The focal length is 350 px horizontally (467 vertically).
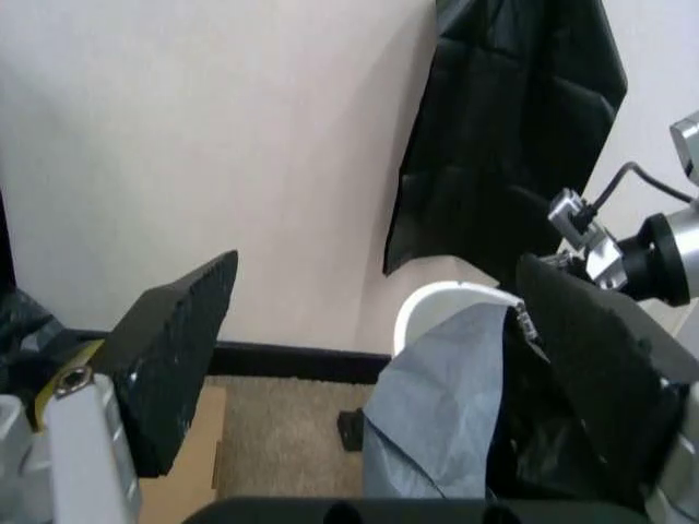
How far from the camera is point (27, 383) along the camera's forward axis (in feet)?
1.272

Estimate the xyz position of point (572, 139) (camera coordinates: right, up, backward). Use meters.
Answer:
(0.300, 0.124, -0.472)

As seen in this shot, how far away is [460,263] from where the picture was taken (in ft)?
1.976

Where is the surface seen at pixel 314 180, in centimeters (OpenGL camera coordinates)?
(-4.9, 8.6, -49.6)

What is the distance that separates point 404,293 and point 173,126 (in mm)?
392

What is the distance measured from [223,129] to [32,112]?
0.686 ft

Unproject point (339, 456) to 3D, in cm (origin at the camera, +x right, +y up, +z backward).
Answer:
(-1.5, -22.3, -54.0)

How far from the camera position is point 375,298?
59.7cm

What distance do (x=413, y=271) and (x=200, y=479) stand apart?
0.379m

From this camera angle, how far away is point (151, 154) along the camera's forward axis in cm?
44.1

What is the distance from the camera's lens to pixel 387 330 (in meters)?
0.628

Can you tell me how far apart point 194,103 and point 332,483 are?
1.395 ft

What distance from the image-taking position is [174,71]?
41.1 cm

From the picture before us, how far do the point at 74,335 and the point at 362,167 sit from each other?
0.451 meters

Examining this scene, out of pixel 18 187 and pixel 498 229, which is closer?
pixel 18 187

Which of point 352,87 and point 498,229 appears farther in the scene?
point 498,229

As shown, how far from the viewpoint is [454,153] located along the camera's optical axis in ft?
1.620

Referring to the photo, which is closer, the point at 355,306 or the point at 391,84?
the point at 391,84

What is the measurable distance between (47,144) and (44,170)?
2.7 cm

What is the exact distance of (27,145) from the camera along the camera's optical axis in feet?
1.346

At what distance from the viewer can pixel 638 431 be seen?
78 millimetres
